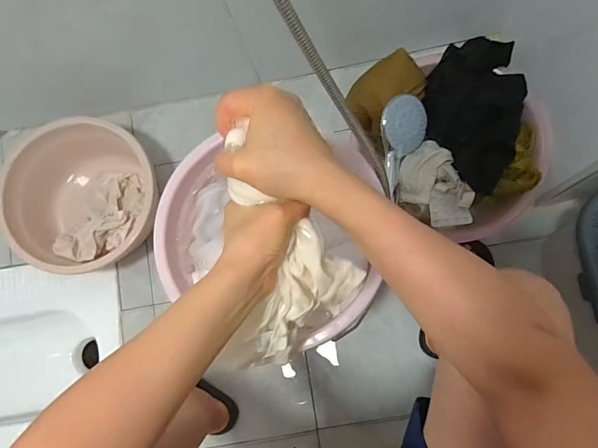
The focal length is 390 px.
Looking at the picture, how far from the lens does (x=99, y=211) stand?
867 millimetres

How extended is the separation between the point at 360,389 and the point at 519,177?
1.597 feet

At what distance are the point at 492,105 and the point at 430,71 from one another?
0.501ft

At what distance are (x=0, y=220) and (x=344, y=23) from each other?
2.518 ft

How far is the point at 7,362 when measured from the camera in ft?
3.34

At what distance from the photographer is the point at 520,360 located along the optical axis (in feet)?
0.74

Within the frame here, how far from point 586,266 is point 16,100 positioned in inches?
58.31

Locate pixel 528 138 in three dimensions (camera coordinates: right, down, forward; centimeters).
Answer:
(39.9, -14.8, 65.7)

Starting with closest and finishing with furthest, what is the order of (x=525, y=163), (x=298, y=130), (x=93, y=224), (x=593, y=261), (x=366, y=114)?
(x=298, y=130), (x=593, y=261), (x=525, y=163), (x=366, y=114), (x=93, y=224)

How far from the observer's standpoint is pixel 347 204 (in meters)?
0.28

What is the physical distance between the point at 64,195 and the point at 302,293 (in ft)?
2.44

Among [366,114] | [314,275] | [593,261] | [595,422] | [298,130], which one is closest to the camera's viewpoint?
[595,422]

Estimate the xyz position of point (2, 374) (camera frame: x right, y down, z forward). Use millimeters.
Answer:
(-718, 375, 1011)

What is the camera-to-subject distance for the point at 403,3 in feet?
2.44

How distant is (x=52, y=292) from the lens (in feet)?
3.08

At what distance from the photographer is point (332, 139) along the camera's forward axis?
1.781 ft

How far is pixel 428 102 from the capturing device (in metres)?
0.70

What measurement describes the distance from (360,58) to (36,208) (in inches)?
28.79

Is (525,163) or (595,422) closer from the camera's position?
(595,422)

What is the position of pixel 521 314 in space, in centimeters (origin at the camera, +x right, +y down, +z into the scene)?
(15.0, 6.1, 24.5)

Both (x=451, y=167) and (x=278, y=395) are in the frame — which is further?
(x=278, y=395)

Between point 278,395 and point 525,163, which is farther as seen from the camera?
point 278,395

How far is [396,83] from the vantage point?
0.68 m
